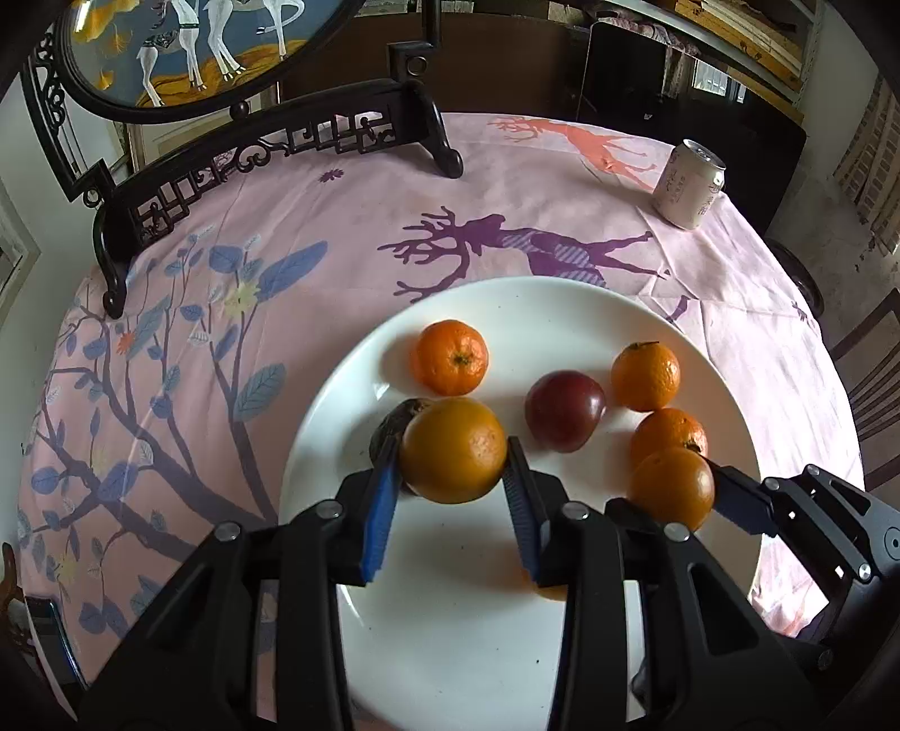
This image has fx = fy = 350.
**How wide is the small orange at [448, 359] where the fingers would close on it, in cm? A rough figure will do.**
4 centimetres

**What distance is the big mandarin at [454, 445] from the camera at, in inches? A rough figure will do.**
4 inches

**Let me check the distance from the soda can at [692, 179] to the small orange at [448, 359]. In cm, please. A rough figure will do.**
31 centimetres

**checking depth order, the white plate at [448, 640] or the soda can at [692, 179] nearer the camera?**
the white plate

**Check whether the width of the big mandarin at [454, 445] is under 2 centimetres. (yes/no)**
no

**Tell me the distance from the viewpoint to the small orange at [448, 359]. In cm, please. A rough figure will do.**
16 centimetres

